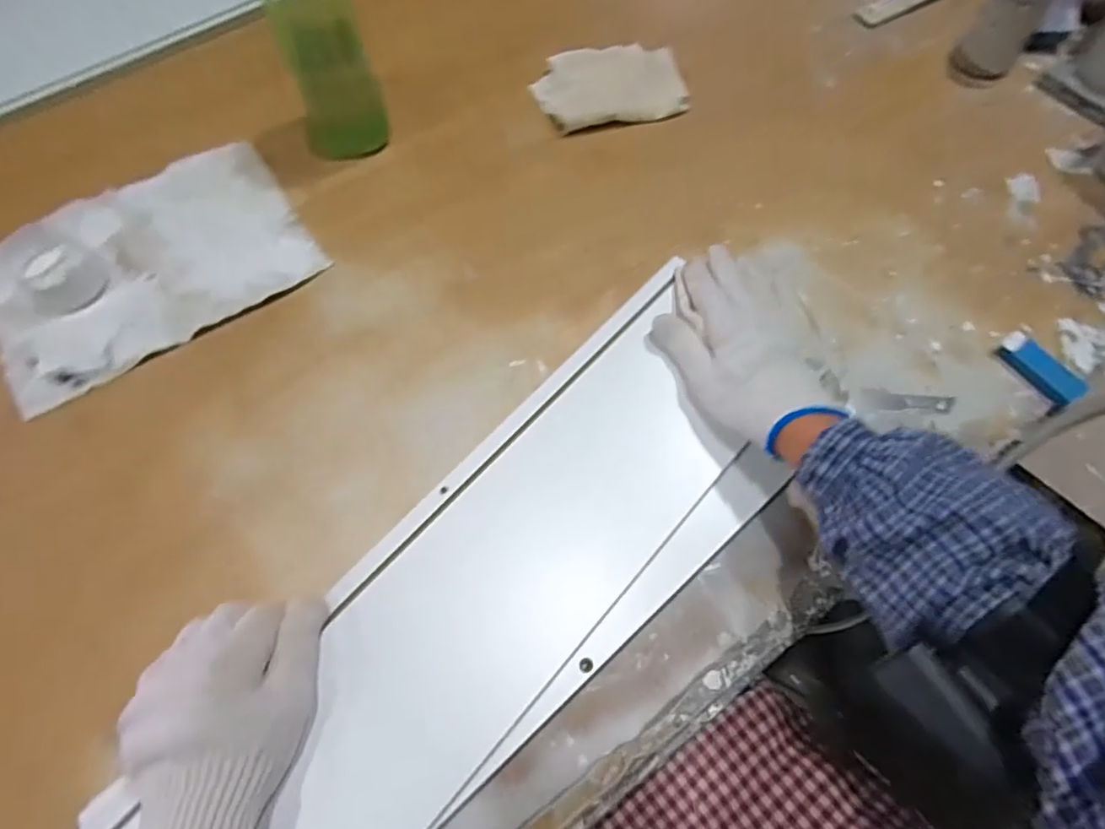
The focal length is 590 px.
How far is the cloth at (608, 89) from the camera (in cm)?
63.4
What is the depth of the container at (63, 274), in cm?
50.9
